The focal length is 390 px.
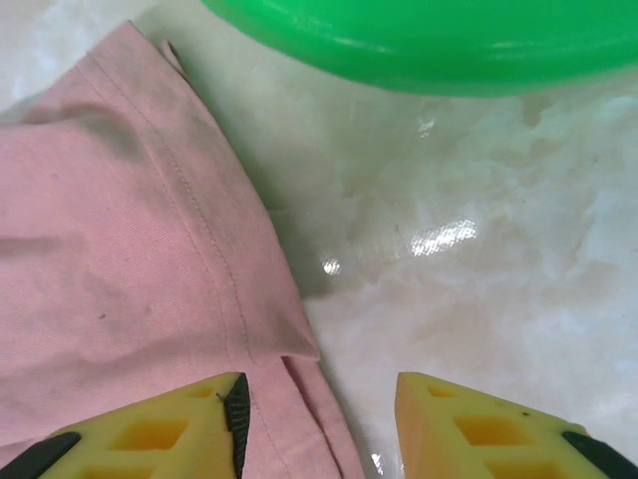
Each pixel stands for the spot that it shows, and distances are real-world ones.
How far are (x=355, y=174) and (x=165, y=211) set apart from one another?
0.07 meters

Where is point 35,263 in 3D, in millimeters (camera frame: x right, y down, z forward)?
(-110, 8, 150)

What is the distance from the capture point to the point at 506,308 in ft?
0.47

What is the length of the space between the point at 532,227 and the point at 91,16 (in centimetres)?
19.2

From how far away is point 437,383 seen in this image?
83 millimetres

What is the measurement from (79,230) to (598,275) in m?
0.19

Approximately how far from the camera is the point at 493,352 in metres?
0.14

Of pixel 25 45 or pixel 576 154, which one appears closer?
pixel 576 154

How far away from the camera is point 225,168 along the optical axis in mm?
138

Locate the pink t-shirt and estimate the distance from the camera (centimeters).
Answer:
[110,249], 14.0 centimeters

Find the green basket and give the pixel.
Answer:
(428, 40)

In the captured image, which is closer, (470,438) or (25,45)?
(470,438)

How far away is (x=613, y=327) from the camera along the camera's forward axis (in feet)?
0.45

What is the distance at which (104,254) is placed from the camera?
0.14 m

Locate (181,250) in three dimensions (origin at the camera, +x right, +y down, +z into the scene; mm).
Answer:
(-47, 2, 134)

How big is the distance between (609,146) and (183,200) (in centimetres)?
14.9

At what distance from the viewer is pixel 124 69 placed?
0.15 meters

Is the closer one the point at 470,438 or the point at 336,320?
the point at 470,438

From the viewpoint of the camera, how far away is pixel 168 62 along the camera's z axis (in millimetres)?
149
